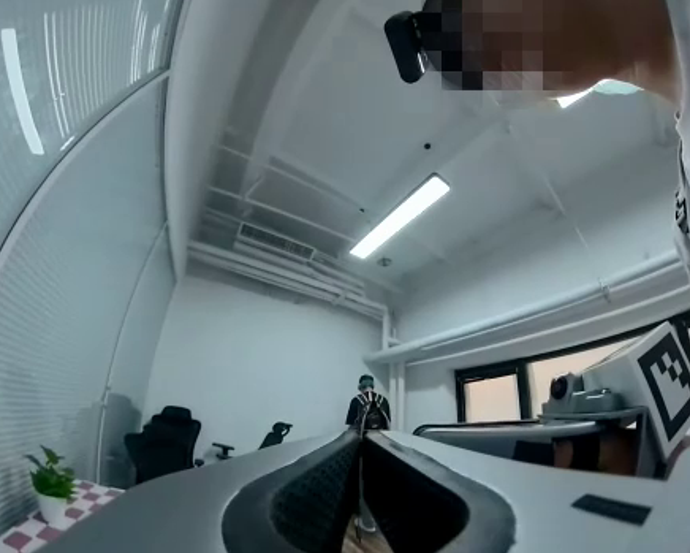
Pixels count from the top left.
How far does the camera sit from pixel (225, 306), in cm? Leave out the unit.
278
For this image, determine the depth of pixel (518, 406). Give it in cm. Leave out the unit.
203
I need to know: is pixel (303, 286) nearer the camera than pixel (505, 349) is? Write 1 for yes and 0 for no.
0
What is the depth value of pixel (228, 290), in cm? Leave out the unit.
290
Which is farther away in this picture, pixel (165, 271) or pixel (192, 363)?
pixel (192, 363)
